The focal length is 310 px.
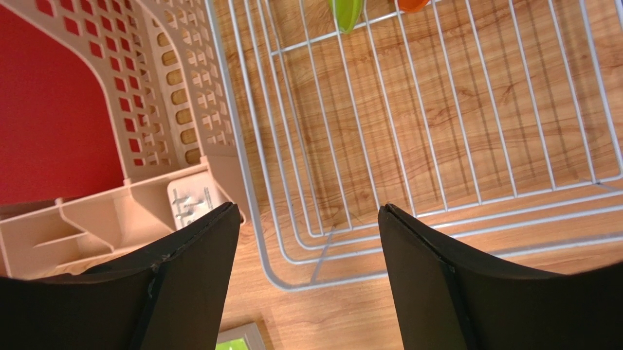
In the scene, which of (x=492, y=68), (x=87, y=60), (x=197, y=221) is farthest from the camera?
(x=492, y=68)

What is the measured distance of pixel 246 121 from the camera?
35.1 centimetres

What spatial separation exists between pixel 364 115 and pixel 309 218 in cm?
12.4

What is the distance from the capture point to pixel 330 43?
0.329 meters

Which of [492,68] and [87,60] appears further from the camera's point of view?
[492,68]

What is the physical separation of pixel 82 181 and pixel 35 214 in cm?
8.4

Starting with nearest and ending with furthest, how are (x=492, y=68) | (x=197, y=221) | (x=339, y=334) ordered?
1. (x=197, y=221)
2. (x=492, y=68)
3. (x=339, y=334)

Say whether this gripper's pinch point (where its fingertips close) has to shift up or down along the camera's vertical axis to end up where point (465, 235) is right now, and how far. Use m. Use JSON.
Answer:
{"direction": "down", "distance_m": 0.044}

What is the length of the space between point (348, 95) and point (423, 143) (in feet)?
0.300

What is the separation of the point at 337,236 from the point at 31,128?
0.286 meters

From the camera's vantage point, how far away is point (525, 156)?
0.970 ft

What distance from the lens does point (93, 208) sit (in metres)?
0.333

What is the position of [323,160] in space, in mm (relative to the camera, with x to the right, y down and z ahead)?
(17, -15, 335)

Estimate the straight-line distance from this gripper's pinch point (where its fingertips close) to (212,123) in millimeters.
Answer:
181

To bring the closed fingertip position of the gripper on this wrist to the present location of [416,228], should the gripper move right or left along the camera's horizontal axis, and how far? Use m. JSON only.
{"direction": "right", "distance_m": 0.037}

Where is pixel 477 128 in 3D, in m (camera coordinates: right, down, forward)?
(0.166, -0.044, 0.303)

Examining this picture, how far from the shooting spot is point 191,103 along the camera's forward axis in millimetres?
263

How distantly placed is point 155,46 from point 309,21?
0.184 metres

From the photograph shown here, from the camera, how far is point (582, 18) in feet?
0.927

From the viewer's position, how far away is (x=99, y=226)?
334 millimetres

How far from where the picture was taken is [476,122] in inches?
11.95

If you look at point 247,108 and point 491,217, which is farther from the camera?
point 247,108

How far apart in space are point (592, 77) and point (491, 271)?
0.328m

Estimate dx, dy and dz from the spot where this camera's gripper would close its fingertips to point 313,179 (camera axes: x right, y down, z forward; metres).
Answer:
(0.007, -0.012, 0.188)

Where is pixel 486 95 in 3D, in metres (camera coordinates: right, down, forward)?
(0.173, -0.076, 0.301)

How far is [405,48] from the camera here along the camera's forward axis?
0.314m

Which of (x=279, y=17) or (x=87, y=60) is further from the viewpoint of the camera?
(x=279, y=17)
